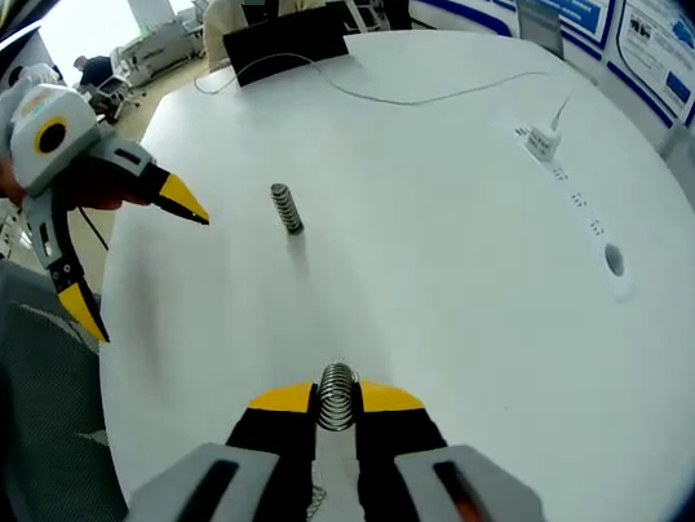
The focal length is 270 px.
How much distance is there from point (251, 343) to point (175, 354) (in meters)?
0.080

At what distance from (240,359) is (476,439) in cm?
19.4

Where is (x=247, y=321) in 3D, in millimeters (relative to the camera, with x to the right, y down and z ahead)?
(-82, 50, 210)

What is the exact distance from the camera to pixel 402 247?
229 mm

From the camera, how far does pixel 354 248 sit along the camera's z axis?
9.14 inches

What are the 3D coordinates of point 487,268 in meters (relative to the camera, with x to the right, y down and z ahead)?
(0.122, 0.007, 0.214)

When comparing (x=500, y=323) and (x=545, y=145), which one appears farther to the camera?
(x=545, y=145)

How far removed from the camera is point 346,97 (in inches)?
13.62

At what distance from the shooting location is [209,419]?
0.566 ft

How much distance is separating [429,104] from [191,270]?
36.8 centimetres

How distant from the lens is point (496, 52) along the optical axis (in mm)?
444

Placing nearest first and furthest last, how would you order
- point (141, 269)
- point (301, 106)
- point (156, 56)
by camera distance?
point (141, 269)
point (301, 106)
point (156, 56)

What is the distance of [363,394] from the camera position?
93 millimetres

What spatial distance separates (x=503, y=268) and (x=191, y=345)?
0.925 ft

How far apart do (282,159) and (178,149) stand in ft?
0.651

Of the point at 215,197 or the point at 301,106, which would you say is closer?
the point at 215,197

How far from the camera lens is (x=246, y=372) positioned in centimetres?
19.0

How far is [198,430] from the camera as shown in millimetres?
167

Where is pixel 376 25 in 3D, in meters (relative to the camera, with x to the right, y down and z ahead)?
(0.281, -2.060, 1.703)

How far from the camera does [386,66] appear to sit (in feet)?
1.285

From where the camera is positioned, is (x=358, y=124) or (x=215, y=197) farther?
(x=358, y=124)

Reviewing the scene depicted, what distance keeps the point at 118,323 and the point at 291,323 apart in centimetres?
20.7

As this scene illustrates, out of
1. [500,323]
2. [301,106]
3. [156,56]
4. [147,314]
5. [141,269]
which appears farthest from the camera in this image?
[156,56]
